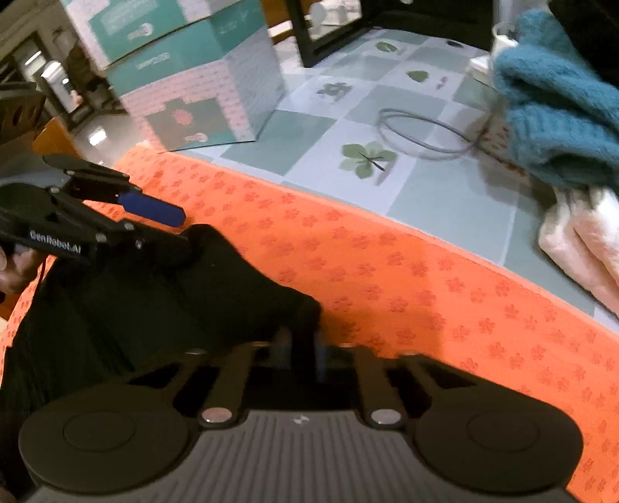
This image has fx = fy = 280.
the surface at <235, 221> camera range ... 241 millimeters
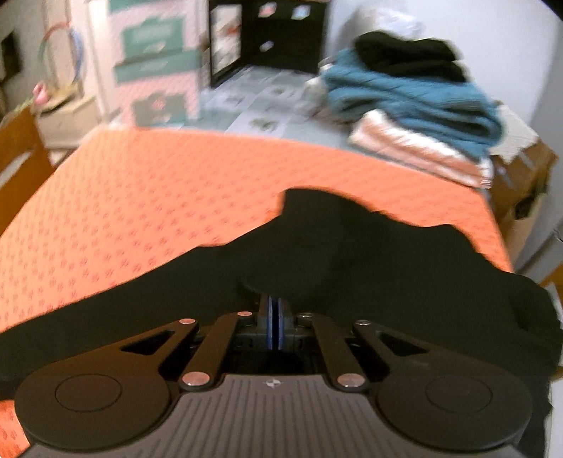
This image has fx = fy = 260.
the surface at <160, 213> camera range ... 305 millimeters
